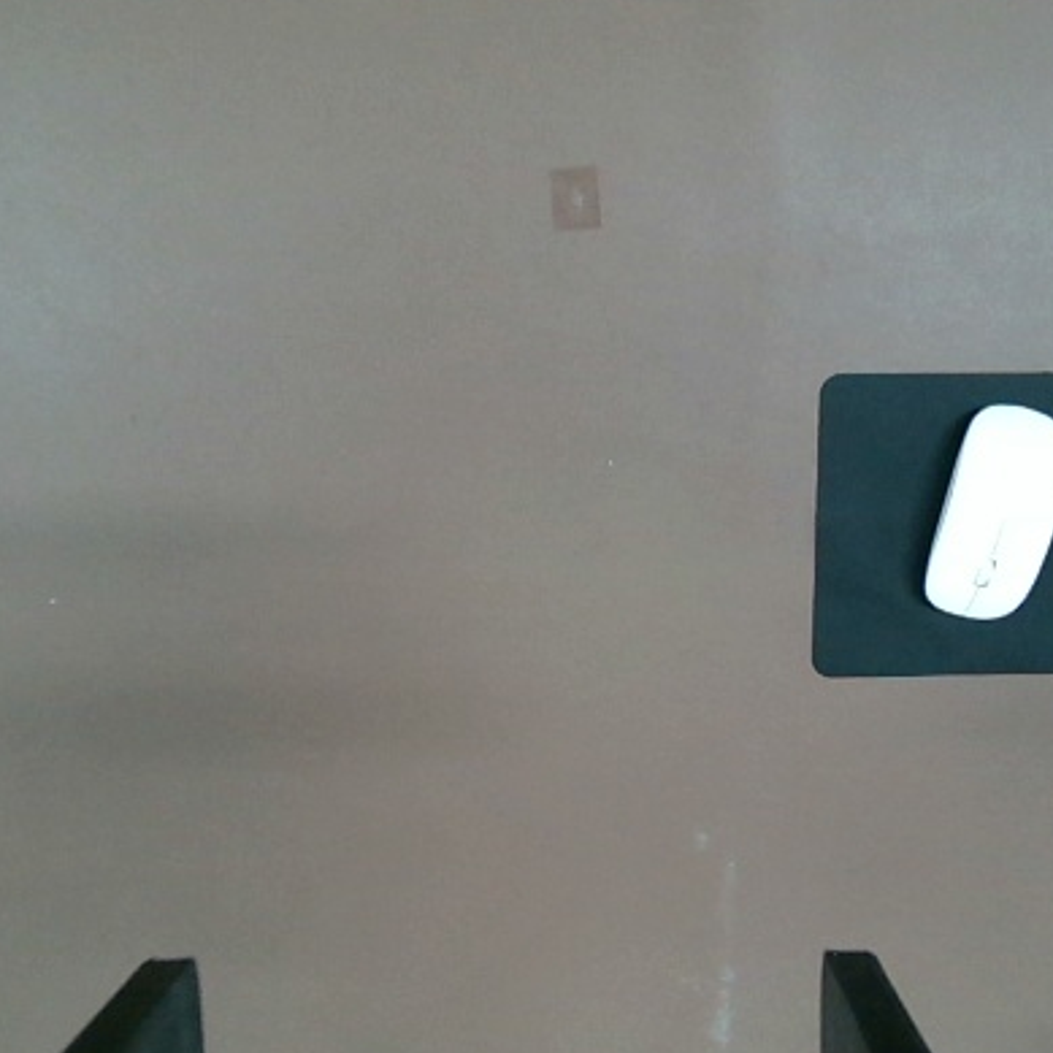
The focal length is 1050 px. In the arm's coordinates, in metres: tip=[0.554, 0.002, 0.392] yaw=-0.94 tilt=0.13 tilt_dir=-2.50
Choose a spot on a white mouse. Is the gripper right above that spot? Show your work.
White mouse: at (1016, 456)
Where the gripper would land: (561, 534)
Offset right in the image ~ 0.231 m
Offset up in the image ~ 0.038 m
Image right, in the arm's axes = (cos(yaw), sin(yaw)) = (cos(-0.94), sin(-0.94)) = (0.590, -0.808)
Image up, in the arm's axes = (-sin(yaw), cos(yaw)) = (0.808, 0.590)
Move = offset right * image right + offset up * image up = 0.231 * (0.590, -0.808) + 0.038 * (0.808, 0.590) = (0.167, -0.164) m
Goal = tip + move = (0.554, 0.002) + (0.167, -0.164) = (0.721, -0.162) m
Length of the move = sqrt(0.167**2 + (-0.164)**2) = 0.234 m
Lined up (within 0.02 m)? 0.234 >= 0.02, so no
